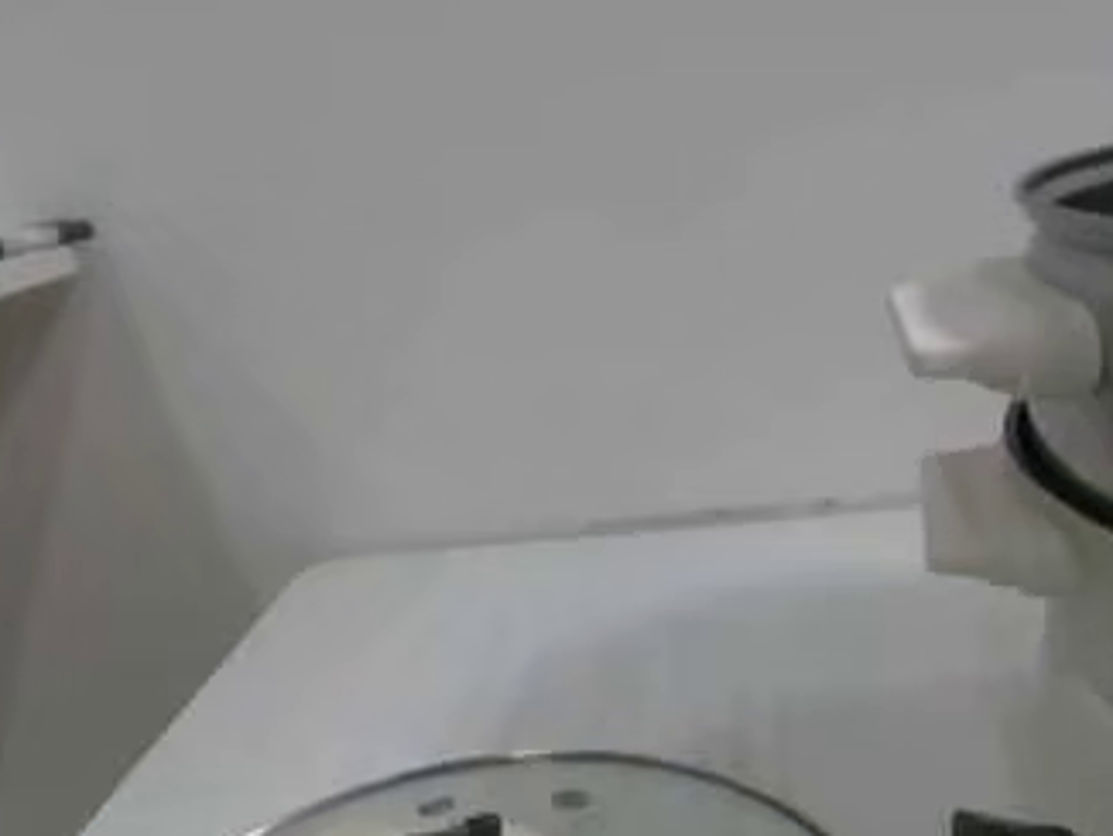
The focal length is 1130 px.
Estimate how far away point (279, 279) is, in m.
0.644
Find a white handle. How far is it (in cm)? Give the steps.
Location: (991, 327)
Edge pixels: (898, 328), (1094, 328)
Apparent span = 1094 - 898 = 196 px
True span ≈ 5.0 cm
Depth = focal length * true span / apparent span = 1130 * 5.0 / 196 = 28.8 cm
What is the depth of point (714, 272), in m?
0.631
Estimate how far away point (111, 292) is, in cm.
65.0
